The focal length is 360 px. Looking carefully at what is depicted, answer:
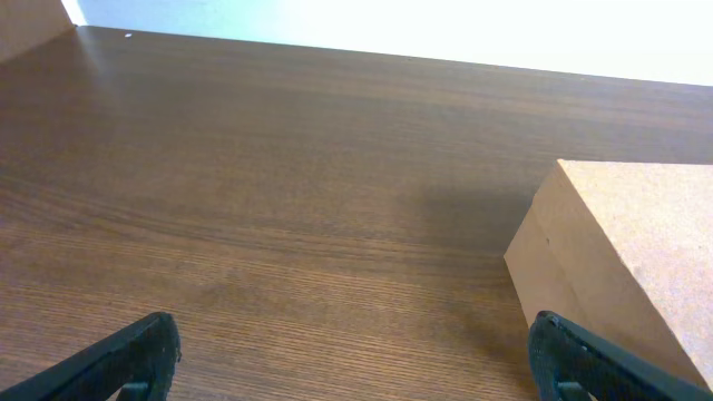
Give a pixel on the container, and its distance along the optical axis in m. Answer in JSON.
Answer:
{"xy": [630, 241], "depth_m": 0.175}

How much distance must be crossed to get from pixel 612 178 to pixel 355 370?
0.625ft

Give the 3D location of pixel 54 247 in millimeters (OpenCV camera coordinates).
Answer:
(-238, 36, 282)

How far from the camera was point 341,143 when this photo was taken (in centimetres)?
39.5

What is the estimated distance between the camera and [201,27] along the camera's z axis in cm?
59.5

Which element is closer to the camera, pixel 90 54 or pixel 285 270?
pixel 285 270

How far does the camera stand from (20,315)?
9.48 inches

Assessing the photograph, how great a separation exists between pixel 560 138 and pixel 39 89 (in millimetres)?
649

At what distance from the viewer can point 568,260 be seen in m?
0.213

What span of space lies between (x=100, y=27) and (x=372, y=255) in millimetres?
662

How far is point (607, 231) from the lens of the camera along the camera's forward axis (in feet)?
0.593

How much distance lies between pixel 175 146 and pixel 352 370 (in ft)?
0.972

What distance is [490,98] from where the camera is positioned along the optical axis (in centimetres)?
48.2

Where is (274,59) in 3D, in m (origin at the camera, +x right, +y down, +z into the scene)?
(-0.125, -0.216, 0.548)

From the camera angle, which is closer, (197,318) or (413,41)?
(197,318)

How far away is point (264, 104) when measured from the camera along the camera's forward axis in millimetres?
450

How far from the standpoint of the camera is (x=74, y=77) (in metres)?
0.487

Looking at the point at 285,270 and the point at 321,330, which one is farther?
the point at 285,270
